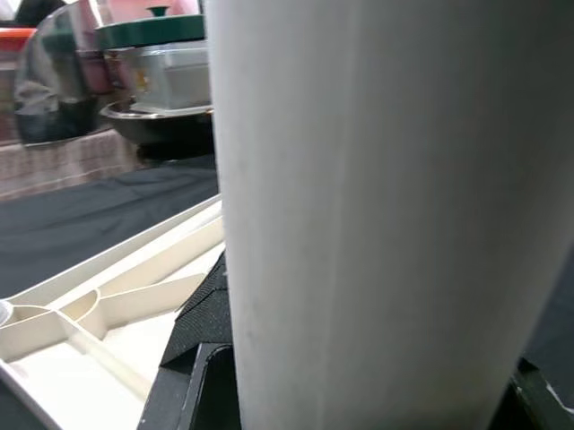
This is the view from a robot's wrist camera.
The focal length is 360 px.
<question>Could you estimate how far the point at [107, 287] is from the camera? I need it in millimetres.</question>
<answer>The point at [107, 287] sits about 329 millimetres away.</answer>
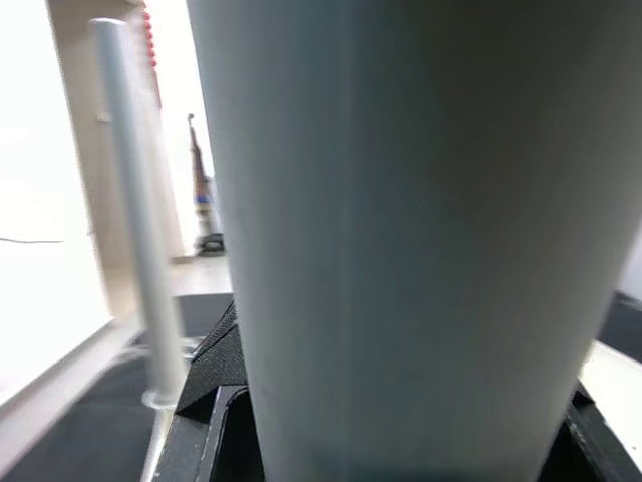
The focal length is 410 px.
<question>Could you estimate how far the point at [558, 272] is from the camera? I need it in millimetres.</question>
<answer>The point at [558, 272] sits about 44 millimetres away.</answer>
